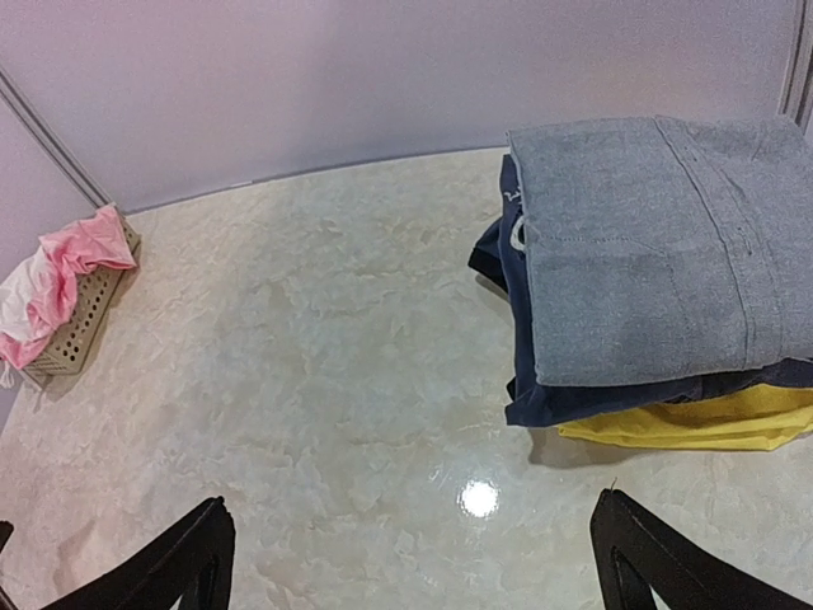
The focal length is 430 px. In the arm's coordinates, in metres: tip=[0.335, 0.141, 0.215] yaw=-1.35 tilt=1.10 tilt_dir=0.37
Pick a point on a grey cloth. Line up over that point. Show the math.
Grey cloth: pixel (670, 225)
Spot straight below the gripper: (503, 559)
Error right in the image ≈ 0.133 m
Error up in the image ≈ 0.151 m
Image right, in the arm's axes = (cos(yaw), sin(yaw)) = (cos(-1.35), sin(-1.35)) = (0.219, -0.976)
Image up, in the arm's axes = (-sin(yaw), cos(yaw)) = (0.976, 0.219)
Move = error right × image right + error up × image up = 0.133 × (0.219, -0.976) + 0.151 × (0.976, 0.219) = (0.177, -0.097) m
New position = tip + move = (0.335, 0.141) + (0.177, -0.097) = (0.512, 0.044) m
Distance to move = √(0.177² + (-0.097)²) = 0.202 m
Lined up before the move (within 0.02 m)? 0.202 ≥ 0.02, so no
